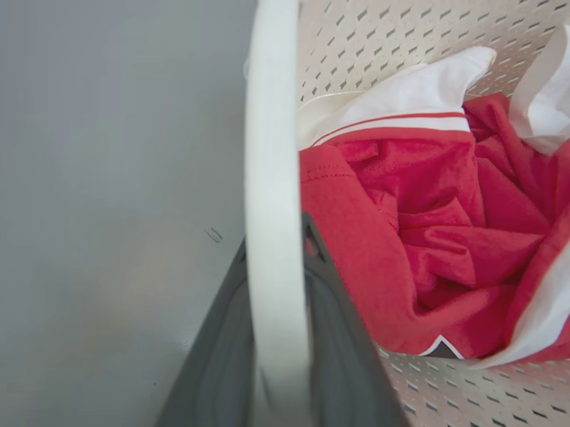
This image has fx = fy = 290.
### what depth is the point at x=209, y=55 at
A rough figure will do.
It's roughly 0.20 meters from the lens.

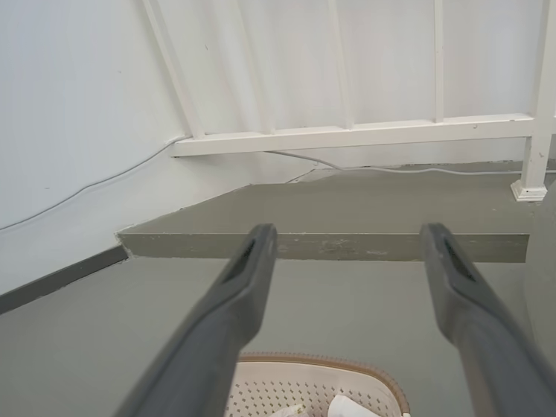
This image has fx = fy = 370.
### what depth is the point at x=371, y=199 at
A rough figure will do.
It's roughly 0.87 meters from the lens.

